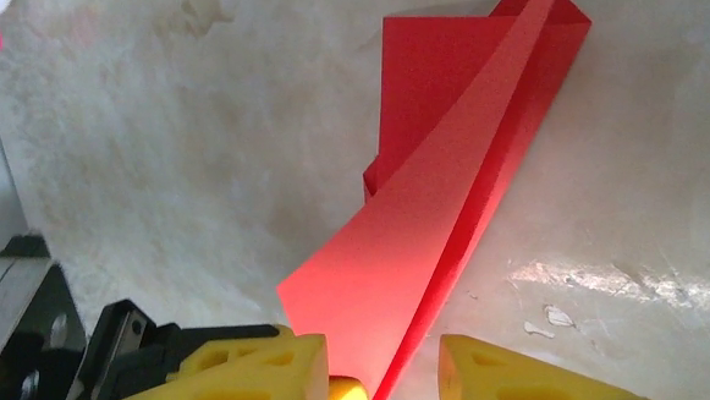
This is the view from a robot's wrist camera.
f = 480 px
- vertical end effector jog to the red paper near (x=472, y=116) in wrist frame: up by 3 centimetres
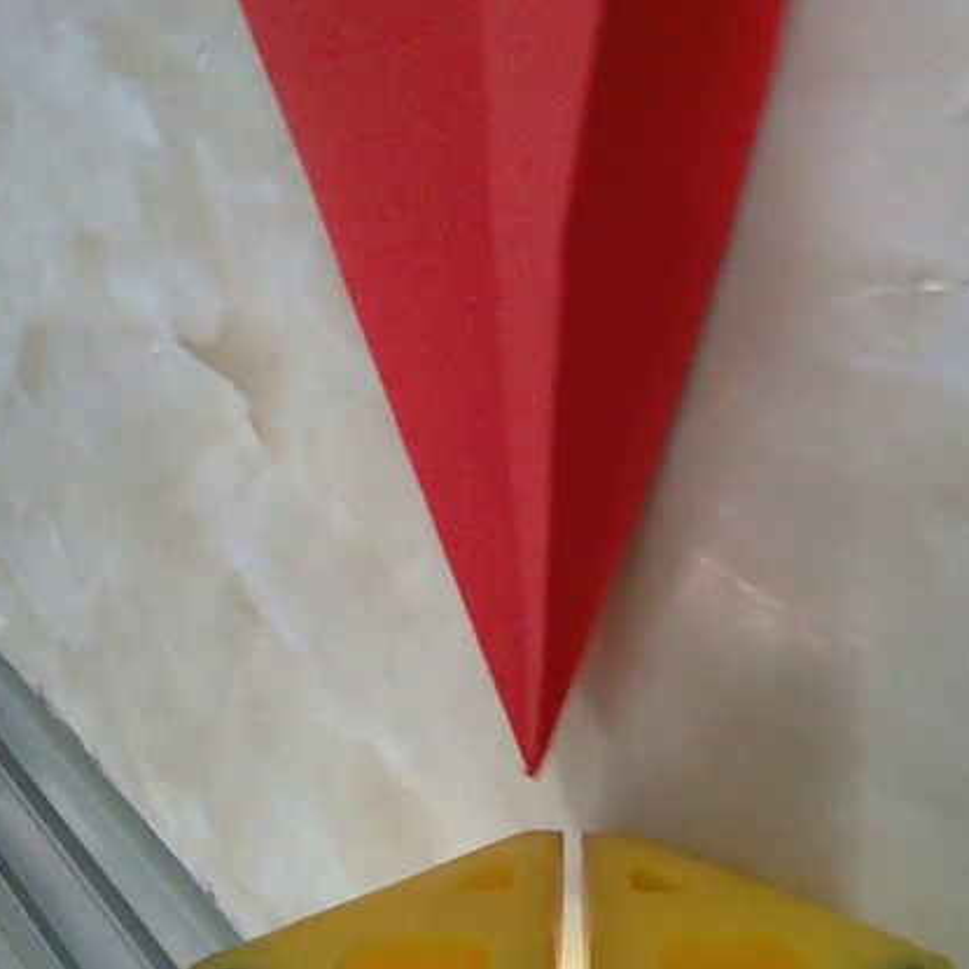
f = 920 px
- vertical end effector jog to the red paper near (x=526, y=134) in wrist frame: up by 7 centimetres
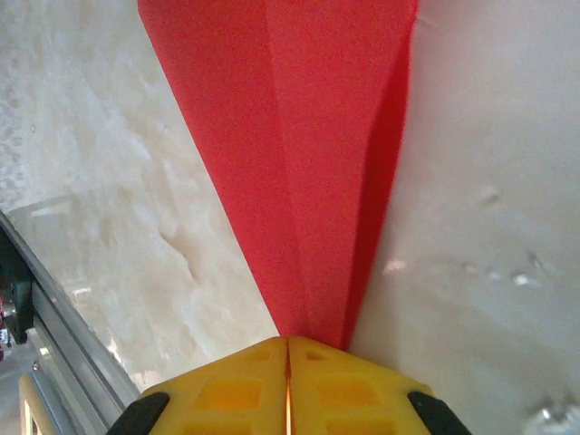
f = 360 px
- vertical end effector jog to the red paper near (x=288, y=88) in wrist frame: up by 6 centimetres
